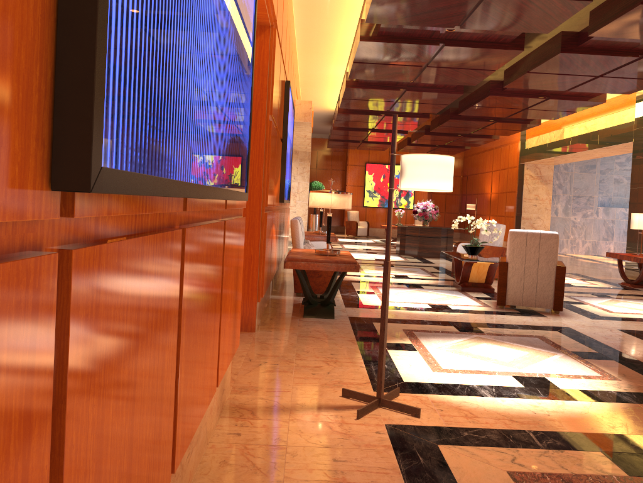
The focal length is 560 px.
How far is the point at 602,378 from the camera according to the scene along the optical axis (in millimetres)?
3956

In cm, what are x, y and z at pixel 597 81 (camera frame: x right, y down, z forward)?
(432, -215, 871)

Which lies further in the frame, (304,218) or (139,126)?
(304,218)

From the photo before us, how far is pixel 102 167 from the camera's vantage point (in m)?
0.83

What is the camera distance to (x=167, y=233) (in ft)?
4.81

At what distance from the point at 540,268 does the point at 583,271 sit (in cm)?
632

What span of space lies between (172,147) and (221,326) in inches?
55.9

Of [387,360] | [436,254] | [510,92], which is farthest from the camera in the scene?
[436,254]

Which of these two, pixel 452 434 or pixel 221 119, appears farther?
pixel 452 434

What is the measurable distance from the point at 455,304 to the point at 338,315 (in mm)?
1798

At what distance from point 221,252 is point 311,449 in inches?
39.9

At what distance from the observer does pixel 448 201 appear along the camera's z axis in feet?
79.2

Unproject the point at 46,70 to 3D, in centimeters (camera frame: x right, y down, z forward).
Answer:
(-38, -20, 76)

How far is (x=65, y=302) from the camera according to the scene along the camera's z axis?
88 cm

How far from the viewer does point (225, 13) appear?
1869mm

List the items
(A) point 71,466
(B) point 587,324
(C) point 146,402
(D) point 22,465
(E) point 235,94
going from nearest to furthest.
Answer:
(D) point 22,465, (A) point 71,466, (C) point 146,402, (E) point 235,94, (B) point 587,324

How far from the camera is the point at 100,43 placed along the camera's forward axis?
2.61ft

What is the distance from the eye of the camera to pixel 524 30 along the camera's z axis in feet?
21.3

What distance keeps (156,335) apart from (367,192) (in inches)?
810

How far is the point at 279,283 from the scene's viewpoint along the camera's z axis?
25.5 ft

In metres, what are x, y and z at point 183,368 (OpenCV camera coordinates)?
(-0.43, 0.47, 1.74)

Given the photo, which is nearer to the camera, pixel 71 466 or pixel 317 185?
pixel 71 466

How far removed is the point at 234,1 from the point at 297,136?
37.0 ft
